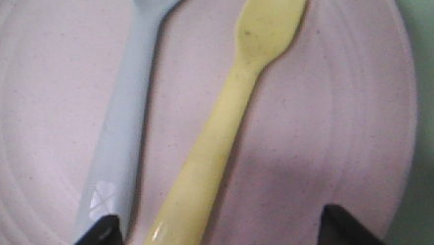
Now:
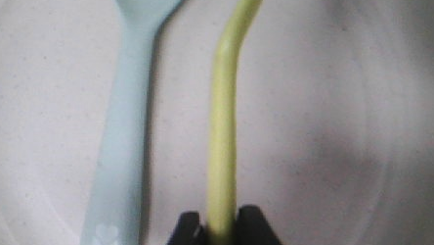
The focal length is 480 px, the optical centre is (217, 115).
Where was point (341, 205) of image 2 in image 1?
[308, 179]
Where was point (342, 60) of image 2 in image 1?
[316, 58]
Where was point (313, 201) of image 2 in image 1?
[284, 174]
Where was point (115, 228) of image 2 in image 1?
[114, 185]
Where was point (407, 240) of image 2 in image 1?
[360, 204]
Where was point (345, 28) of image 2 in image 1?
[320, 33]
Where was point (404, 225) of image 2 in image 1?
[358, 193]
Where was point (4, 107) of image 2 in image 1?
[22, 75]
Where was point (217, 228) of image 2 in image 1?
moved
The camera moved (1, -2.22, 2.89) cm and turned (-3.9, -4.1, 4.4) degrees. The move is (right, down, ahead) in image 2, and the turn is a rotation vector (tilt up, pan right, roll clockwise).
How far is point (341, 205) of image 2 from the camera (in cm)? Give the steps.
In image 1: (308, 179)
Lens distortion: small
Corrected for the turn = (308, 179) rotated by (3.9, 4.1, -4.4) degrees = (347, 138)
Shift in y = 138 - 205 = -67 px
Pixels from centre = 138 - 115 = 23 px
Depth = (focal length * move down - pixels from centre * move ahead) / shift = (480 * (-2.22) - 23 * 2.89) / (-67) = (-1065.6 - 66.47) / (-67) = -1132.07 / (-67) = 16.9 cm
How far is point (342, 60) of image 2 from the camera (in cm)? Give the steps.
In image 1: (316, 58)
Lens distortion: small
Corrected for the turn = (316, 58) rotated by (3.9, 4.1, -4.4) degrees = (348, 14)
Shift in y = 14 - 60 = -46 px
Pixels from centre = 14 - 115 = -101 px
Depth = (focal length * move down - pixels from centre * move ahead) / shift = (480 * (-2.22) - (-101) * 2.89) / (-46) = (-1065.6 - (-291.89)) / (-46) = -773.71 / (-46) = 16.8 cm
